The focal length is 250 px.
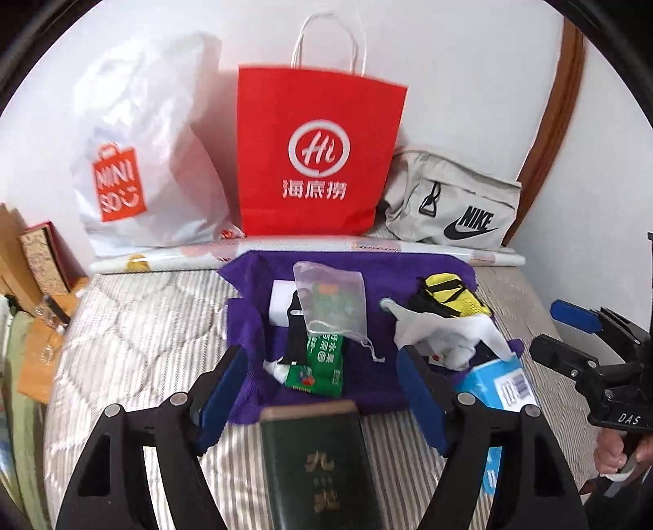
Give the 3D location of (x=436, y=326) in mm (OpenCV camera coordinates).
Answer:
(116, 45, 236)

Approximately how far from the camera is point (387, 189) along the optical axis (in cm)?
41.0

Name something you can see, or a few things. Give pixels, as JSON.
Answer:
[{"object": "purple cloth", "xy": [367, 277]}]

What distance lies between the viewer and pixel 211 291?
31.6 centimetres

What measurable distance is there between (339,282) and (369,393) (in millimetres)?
136

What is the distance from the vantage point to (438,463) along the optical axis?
198mm

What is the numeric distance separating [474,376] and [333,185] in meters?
0.317

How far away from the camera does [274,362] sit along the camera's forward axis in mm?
241

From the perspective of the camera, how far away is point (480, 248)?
17.38 inches

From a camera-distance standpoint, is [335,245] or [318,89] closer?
[318,89]

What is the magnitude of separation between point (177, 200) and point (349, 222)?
0.271 metres

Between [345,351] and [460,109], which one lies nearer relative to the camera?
[345,351]

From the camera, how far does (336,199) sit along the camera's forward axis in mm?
376

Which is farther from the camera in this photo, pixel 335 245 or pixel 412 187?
pixel 412 187

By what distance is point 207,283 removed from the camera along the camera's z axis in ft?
1.062

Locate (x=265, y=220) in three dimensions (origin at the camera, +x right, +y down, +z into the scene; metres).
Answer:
(-0.091, -0.100, 0.387)

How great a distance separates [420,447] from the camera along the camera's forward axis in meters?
0.212

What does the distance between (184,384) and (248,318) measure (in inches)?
4.15
